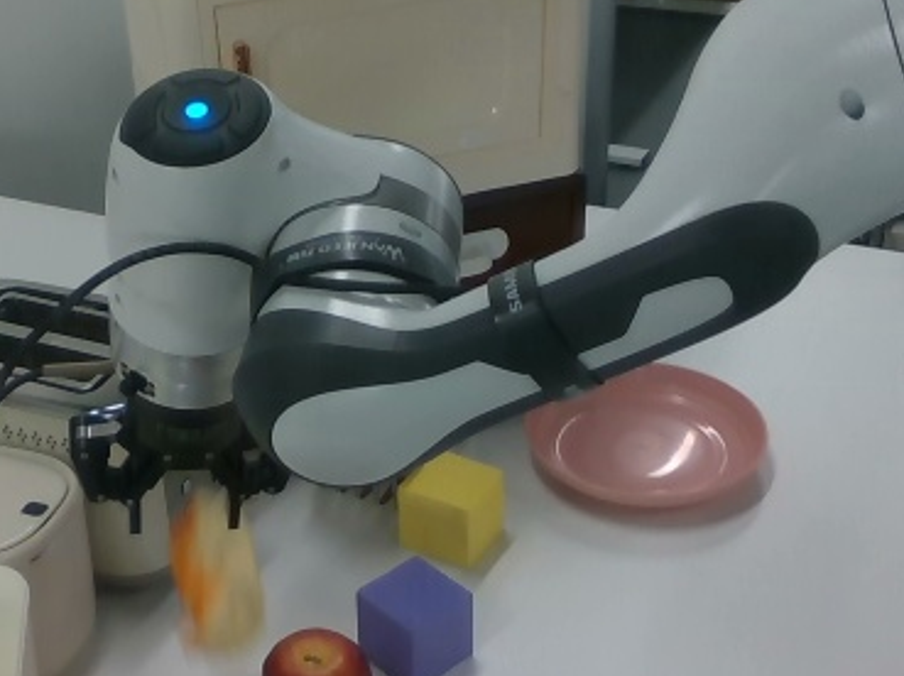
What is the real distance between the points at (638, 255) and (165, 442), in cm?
32.9
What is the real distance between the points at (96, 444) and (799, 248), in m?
0.438
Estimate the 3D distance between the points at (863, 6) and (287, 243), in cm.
26.8
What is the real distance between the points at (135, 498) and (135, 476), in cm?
2.5
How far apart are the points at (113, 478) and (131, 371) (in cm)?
14.6
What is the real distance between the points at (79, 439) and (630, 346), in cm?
36.9
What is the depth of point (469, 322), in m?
0.629
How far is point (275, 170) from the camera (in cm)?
68.9
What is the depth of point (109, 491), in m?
0.926
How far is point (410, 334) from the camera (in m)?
0.641
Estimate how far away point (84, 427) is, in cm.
88.7
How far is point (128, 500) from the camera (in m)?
0.924
